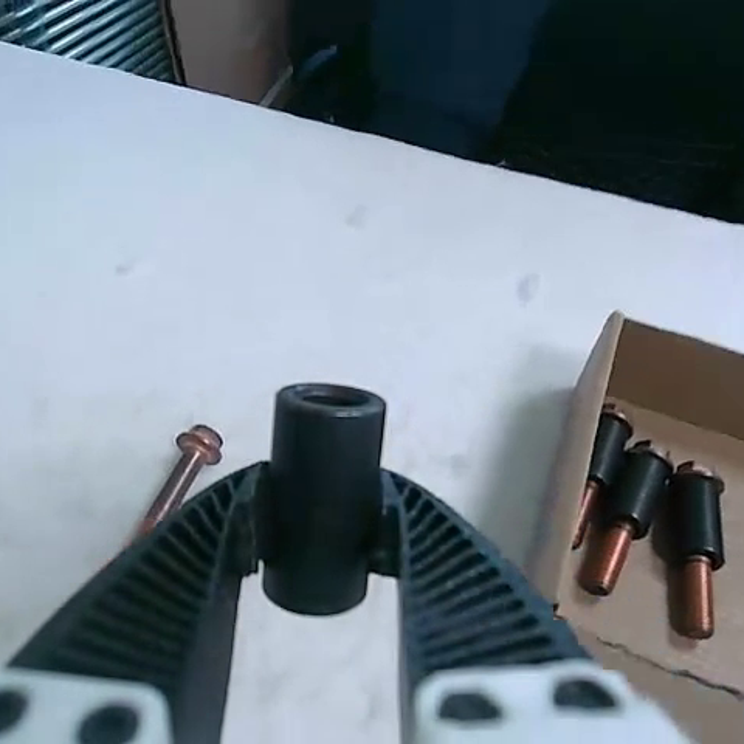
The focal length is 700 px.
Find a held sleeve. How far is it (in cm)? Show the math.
Pixel: (327, 442)
Edges: (308, 615), (337, 384)
Size in pixels = sqrt((337 - 308)^2 + (615 - 384)^2) = 233 px
Actual size ≈ 4.2 cm
Distance = focal length * actual size / size in pixels = 700 * 4.2 / 233 = 12.6 cm
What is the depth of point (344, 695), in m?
0.237
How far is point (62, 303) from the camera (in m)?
0.357
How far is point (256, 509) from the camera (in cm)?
12.2
